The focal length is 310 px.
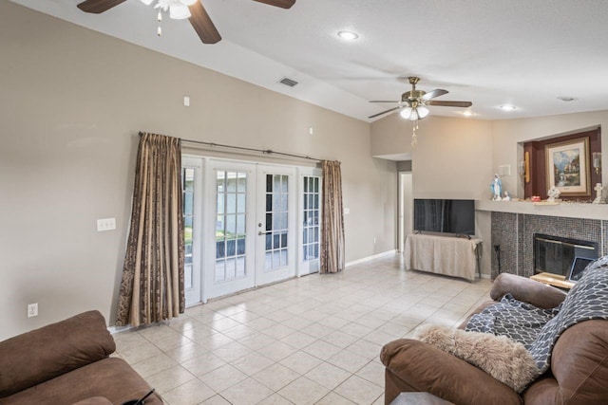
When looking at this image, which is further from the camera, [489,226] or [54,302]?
[489,226]

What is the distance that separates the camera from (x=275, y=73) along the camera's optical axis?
15.4ft

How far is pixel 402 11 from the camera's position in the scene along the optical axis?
2543mm

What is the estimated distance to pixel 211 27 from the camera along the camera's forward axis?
226 cm

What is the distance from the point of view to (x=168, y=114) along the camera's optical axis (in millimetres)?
3908

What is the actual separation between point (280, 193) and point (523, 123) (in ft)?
14.2

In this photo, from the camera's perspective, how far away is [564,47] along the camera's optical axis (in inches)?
103

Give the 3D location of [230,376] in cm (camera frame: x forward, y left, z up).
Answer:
(261, 63, -148)

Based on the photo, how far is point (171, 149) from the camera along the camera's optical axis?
12.3 ft

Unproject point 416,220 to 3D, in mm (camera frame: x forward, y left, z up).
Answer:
(6371, -2336, -375)

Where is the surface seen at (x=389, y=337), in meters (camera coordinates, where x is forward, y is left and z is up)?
(3.33, -0.92, -1.46)

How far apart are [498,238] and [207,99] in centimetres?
552

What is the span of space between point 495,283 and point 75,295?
14.0 ft

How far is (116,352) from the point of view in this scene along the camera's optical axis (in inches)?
117

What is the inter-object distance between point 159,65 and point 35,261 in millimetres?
2544

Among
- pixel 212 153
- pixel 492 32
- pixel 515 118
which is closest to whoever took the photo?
pixel 492 32

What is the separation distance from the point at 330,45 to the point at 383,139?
3.93 metres

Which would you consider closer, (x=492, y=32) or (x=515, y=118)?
(x=492, y=32)

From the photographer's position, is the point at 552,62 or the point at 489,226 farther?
the point at 489,226

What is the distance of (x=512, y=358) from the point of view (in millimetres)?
1423

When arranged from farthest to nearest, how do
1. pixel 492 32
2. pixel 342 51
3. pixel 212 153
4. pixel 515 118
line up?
pixel 515 118
pixel 212 153
pixel 342 51
pixel 492 32

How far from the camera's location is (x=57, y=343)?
5.84 ft

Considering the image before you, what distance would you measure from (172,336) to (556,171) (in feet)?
19.7
